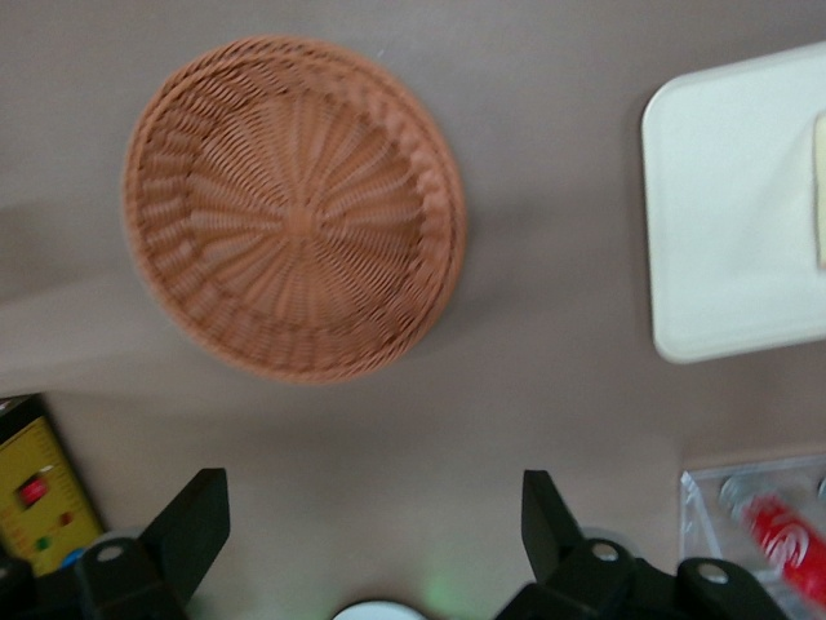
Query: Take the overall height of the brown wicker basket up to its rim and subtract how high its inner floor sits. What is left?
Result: about 5.0 cm
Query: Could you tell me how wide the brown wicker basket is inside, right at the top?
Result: about 27.9 cm
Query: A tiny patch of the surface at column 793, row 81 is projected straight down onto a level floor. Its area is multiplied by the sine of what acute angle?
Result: about 90°
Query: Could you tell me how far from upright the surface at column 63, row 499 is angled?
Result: about 4°
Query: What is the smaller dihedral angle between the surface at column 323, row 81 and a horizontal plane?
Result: about 58°
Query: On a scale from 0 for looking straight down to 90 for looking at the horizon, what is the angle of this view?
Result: about 21°
